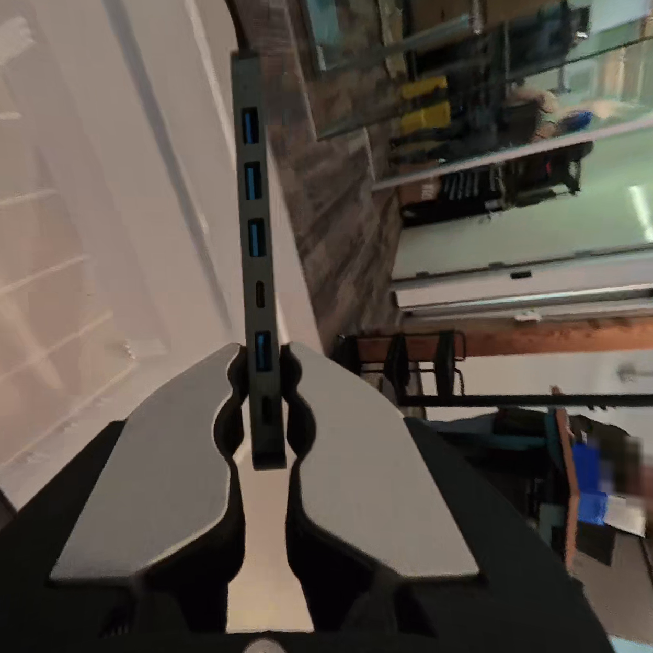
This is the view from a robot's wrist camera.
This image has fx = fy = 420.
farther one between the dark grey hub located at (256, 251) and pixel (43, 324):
Pixel (43, 324)
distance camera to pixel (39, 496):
7 cm
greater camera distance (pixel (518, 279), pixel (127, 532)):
Pixel (518, 279)
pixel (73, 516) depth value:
6 cm
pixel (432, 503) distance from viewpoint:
8 cm
